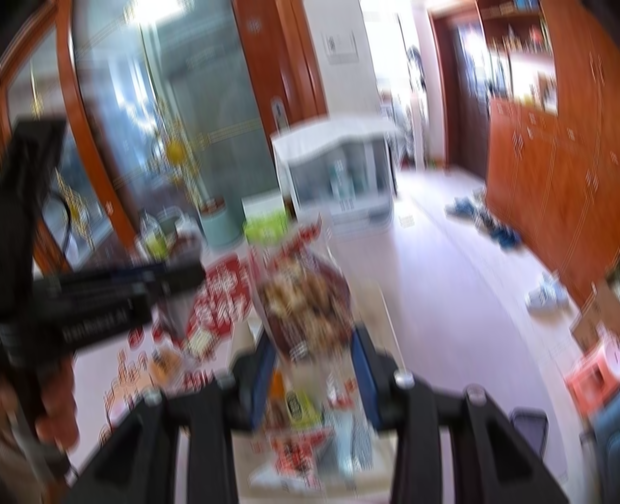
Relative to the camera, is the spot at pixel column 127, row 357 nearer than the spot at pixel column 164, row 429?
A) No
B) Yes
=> A) No
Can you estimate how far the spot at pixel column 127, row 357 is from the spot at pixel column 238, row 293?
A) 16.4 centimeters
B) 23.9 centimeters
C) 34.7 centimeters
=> C) 34.7 centimeters
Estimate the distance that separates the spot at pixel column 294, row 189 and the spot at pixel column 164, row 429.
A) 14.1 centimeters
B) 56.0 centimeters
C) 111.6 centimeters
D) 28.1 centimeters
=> B) 56.0 centimeters
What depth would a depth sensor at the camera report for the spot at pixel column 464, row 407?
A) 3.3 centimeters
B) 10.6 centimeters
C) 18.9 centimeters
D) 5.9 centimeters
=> D) 5.9 centimeters
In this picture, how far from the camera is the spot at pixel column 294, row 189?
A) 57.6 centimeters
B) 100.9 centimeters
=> A) 57.6 centimeters
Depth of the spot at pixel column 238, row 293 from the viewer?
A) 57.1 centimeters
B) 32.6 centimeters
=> A) 57.1 centimeters
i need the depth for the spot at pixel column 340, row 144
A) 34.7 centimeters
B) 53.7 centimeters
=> B) 53.7 centimeters
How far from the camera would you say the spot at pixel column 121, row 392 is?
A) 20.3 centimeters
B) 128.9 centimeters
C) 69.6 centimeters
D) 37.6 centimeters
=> D) 37.6 centimeters
